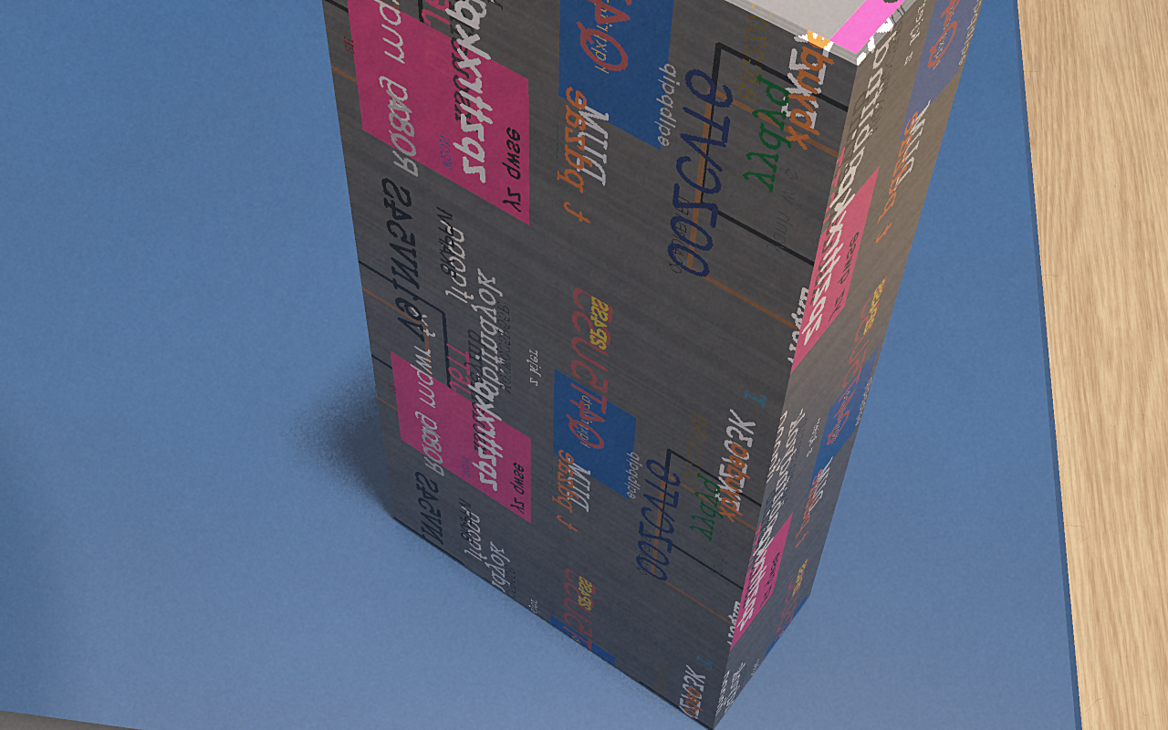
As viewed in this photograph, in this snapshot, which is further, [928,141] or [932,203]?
[932,203]

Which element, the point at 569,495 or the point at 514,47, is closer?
the point at 514,47

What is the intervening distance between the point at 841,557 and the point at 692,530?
91 millimetres

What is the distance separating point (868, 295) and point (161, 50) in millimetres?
270

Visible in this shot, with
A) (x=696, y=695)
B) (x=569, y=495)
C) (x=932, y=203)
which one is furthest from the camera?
(x=932, y=203)

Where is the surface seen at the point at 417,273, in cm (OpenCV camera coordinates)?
(-2.9, -1.6, 28.6)

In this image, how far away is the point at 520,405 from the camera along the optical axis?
29.6 centimetres

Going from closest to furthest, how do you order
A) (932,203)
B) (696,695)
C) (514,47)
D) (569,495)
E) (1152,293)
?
(514,47)
(569,495)
(696,695)
(932,203)
(1152,293)

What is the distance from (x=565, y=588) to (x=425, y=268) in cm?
8.8

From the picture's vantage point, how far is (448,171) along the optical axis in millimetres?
257

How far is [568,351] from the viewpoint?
27.3cm

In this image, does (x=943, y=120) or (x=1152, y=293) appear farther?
(x=1152, y=293)

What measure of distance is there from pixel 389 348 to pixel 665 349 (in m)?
0.077

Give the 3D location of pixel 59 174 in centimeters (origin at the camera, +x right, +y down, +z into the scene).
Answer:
(-13.8, -5.0, 43.0)

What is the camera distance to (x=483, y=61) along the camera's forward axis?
0.232 meters

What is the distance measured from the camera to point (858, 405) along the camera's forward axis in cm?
29.6

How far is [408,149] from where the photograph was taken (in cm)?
26.0

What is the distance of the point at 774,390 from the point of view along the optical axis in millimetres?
243

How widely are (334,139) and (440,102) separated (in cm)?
20.1

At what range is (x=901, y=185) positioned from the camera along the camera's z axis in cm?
23.7

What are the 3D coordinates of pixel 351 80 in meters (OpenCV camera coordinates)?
(-0.036, -0.044, 0.256)

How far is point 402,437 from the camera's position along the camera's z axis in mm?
338

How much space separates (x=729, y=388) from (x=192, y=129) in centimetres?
23.9
